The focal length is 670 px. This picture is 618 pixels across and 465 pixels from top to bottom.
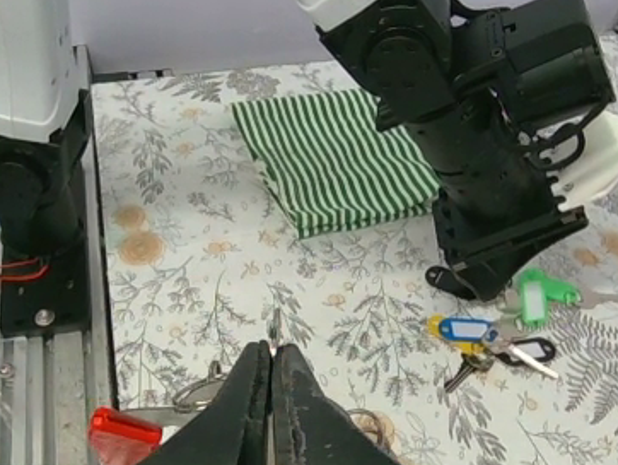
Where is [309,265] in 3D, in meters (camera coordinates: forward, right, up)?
(0.580, 0.000, -0.029)

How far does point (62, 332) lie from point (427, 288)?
302mm

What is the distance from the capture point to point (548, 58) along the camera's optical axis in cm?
37.0

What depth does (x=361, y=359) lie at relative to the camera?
519 millimetres

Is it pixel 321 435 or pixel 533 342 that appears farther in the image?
pixel 533 342

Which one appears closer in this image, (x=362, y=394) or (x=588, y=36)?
(x=588, y=36)

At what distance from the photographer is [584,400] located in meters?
0.510

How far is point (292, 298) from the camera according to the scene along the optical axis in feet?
1.822

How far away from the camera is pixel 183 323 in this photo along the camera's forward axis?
0.529 meters

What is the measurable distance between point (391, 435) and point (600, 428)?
15.7 centimetres

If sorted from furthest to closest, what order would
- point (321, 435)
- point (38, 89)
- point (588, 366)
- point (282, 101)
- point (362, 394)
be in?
point (282, 101) > point (588, 366) > point (362, 394) > point (38, 89) > point (321, 435)

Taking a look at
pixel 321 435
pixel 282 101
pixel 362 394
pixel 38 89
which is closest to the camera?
pixel 321 435

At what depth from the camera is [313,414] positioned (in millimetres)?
100

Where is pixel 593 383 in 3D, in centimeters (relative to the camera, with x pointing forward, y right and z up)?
(52.2, 22.0, -11.8)

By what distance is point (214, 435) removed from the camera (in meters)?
0.090

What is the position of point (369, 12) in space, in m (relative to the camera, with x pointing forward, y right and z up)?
(0.355, 0.031, 0.113)

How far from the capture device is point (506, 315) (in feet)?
1.834

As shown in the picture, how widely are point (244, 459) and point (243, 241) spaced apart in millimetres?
514

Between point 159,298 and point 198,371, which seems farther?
point 159,298

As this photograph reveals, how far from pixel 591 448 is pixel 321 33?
35.0cm

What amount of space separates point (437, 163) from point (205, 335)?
0.225m

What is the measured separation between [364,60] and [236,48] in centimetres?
49.3

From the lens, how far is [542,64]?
0.371 metres
